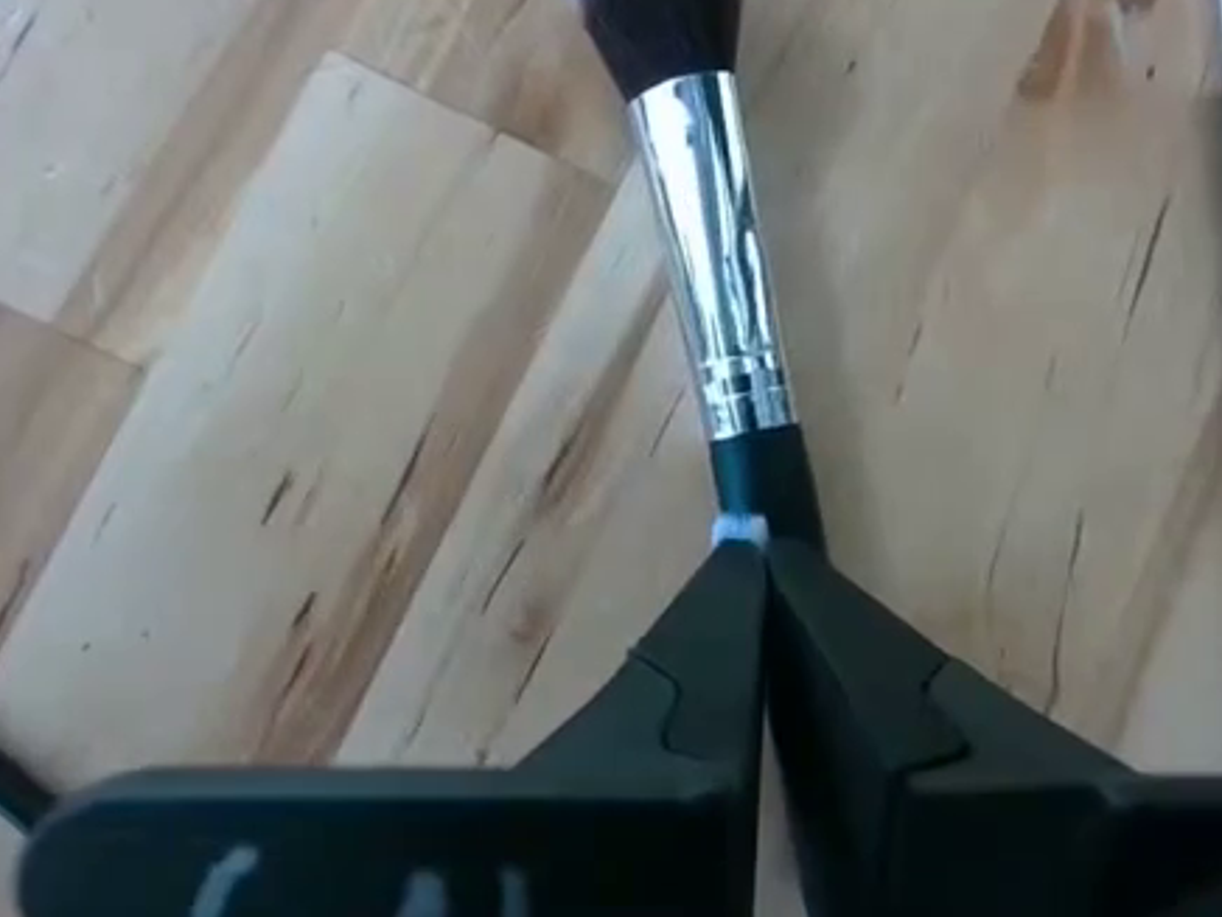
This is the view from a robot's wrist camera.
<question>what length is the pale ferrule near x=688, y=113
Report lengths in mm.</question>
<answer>42</answer>
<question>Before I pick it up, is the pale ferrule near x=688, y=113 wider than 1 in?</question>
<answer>Nope.</answer>
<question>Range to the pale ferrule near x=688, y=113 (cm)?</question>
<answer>10.6</answer>
